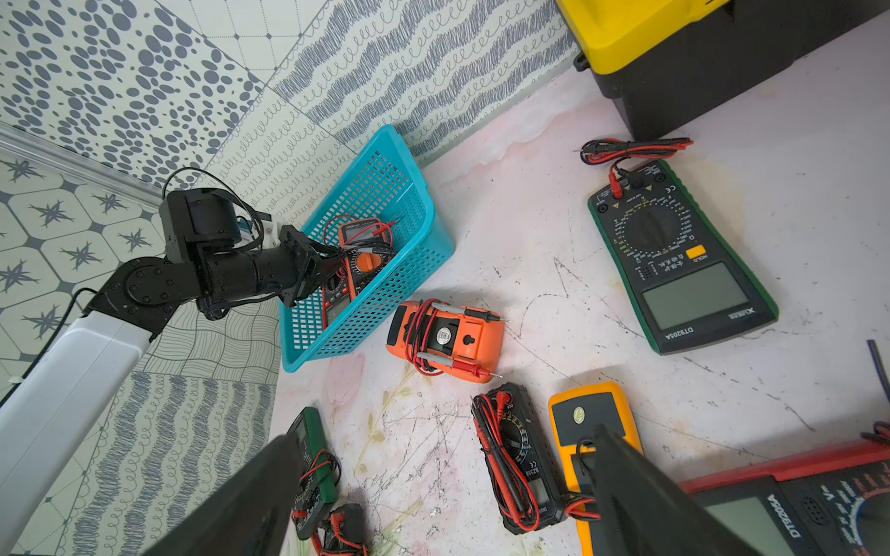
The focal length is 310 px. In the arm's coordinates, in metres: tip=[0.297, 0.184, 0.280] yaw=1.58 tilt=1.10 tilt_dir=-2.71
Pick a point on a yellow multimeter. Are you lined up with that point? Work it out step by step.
Yellow multimeter: at (588, 406)
Spot straight below the gripper: (628, 450)
Offset right in the image ≈ -0.018 m
Offset up in the image ≈ 0.032 m
Image right, in the arm's axes = (cos(yaw), sin(yaw)) = (cos(1.58), sin(1.58)) = (-0.009, 1.000)
Image up, in the arm's axes = (-sin(yaw), cos(yaw)) = (-1.000, -0.009)
Move = offset right * image right + offset up * image up = -0.018 * (-0.009, 1.000) + 0.032 * (-1.000, -0.009) = (-0.032, -0.018) m
New position = tip + move = (0.297, 0.184) + (-0.032, -0.018) = (0.265, 0.166) m
Length of the move = sqrt((-0.032)^2 + (-0.018)^2) = 0.037 m
Lined up (within 0.02 m)? 0.037 >= 0.02, so no
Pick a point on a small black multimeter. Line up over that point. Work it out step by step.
Small black multimeter: at (700, 300)
Spot straight below the gripper: (628, 450)
Offset right in the image ≈ 0.085 m
Offset up in the image ≈ 0.103 m
Image right, in the arm's axes = (cos(yaw), sin(yaw)) = (cos(1.58), sin(1.58)) = (-0.009, 1.000)
Image up, in the arm's axes = (-sin(yaw), cos(yaw)) = (-1.000, -0.009)
Move = offset right * image right + offset up * image up = 0.085 * (-0.009, 1.000) + 0.103 * (-1.000, -0.009) = (-0.104, 0.084) m
New position = tip + move = (0.297, 0.184) + (-0.104, 0.084) = (0.193, 0.268) m
Length of the move = sqrt((-0.104)^2 + 0.084^2) = 0.134 m
Lined up before moving (within 0.02 m)? 0.134 >= 0.02, so no
